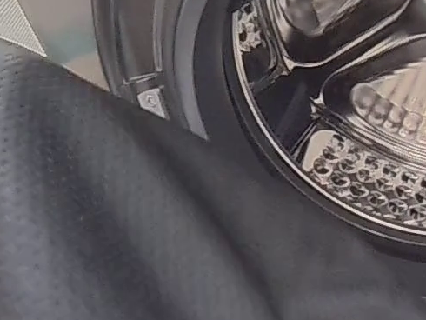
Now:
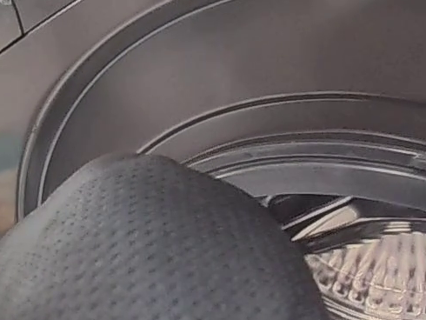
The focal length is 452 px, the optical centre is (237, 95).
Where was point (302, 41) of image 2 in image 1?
out of view
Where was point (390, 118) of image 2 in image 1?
out of view
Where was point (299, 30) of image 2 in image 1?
out of view
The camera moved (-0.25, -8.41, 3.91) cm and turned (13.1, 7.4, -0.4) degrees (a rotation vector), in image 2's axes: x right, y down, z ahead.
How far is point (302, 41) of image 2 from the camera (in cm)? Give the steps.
Same point in image 1: out of view, so can't triangulate
Depth by eye ≈ 16.5 cm
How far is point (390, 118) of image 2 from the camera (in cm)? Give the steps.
Same point in image 1: out of view, so can't triangulate
Depth by eye ≈ 16.2 cm
